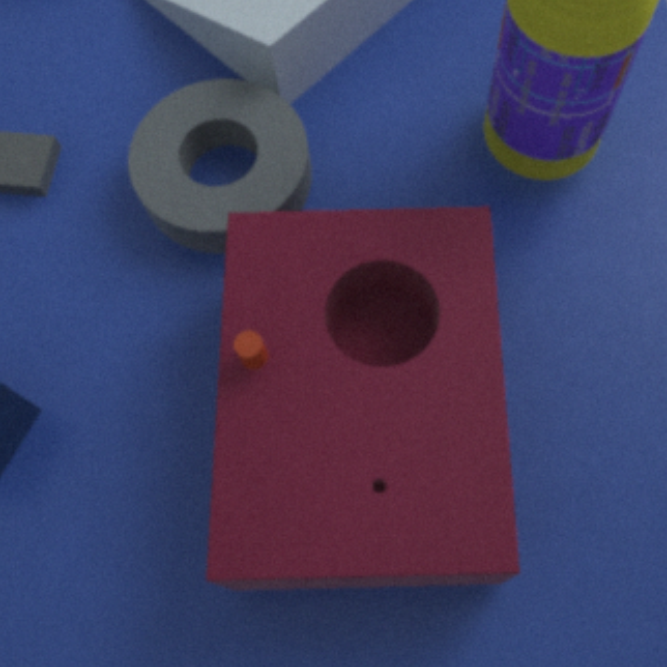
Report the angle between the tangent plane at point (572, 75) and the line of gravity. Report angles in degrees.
Around 0°

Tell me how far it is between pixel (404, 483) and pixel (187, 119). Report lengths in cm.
Around 17.8 cm

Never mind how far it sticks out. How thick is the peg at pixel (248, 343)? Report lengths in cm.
Around 0.9 cm

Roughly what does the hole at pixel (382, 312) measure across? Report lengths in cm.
Around 3.8 cm

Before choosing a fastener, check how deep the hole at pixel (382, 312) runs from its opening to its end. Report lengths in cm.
Around 2.5 cm

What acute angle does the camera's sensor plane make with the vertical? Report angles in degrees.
Around 69°

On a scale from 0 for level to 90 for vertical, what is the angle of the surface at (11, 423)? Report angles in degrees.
Around 90°

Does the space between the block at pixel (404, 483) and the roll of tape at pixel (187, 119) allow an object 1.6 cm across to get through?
No

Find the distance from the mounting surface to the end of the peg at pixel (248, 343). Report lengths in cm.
Around 1.2 cm

